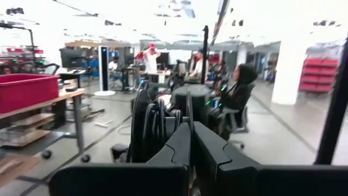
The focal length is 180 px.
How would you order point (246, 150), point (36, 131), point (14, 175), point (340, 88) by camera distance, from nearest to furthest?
point (340, 88)
point (14, 175)
point (36, 131)
point (246, 150)

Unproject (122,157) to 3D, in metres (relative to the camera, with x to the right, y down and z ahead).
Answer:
(-0.079, 0.087, 0.263)

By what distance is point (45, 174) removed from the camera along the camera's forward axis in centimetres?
205.0

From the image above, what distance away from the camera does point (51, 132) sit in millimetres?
2270

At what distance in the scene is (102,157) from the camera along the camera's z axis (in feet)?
7.960

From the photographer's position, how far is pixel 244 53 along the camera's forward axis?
5.304 metres

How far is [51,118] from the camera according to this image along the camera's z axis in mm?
2268

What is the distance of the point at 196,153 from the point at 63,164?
2722 millimetres

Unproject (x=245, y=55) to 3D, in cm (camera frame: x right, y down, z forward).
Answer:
(213.1, -133.6, 530.9)

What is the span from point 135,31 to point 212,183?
610.5 centimetres

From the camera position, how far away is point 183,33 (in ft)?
17.879

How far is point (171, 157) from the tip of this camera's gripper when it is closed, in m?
0.048

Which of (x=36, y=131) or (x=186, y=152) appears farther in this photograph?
(x=36, y=131)

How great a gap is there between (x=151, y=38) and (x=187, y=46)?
1.175 metres

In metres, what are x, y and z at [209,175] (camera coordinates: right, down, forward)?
(0.014, 0.031, 0.071)

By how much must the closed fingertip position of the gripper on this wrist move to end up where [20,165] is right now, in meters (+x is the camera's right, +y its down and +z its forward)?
(-1.360, 0.560, 1.411)

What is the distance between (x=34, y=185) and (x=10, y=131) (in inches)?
24.82

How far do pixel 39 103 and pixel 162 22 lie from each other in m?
4.659

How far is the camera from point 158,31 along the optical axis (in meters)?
5.523

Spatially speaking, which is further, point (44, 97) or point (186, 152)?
point (44, 97)

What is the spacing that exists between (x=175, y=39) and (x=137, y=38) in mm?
1214

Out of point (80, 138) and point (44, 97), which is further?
point (80, 138)

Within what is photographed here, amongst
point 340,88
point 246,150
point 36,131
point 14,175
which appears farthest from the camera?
point 246,150

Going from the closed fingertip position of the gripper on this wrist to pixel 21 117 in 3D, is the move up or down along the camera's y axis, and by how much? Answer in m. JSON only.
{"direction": "down", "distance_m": 0.183}

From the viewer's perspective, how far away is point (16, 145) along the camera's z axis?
1815mm

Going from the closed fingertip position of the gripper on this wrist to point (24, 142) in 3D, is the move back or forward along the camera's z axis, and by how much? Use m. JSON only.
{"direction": "forward", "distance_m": 1.762}

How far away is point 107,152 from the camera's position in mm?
2540
